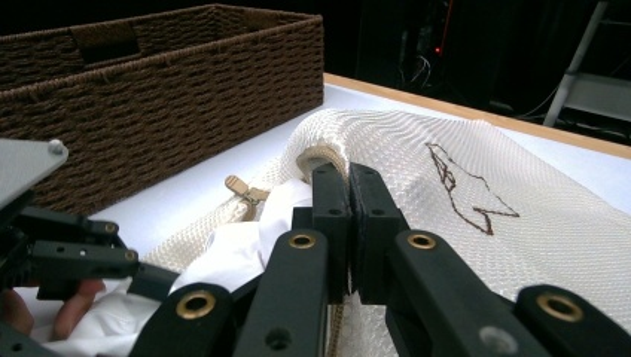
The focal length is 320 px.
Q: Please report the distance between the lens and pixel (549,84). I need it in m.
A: 1.379 meters
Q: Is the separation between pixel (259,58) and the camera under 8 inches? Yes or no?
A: no
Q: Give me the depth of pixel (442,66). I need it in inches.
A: 67.4 inches
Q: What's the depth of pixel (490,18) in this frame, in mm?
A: 1389 millimeters
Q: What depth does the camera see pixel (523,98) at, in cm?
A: 151.4 centimeters
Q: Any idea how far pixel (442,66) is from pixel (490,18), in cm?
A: 34.6 centimeters
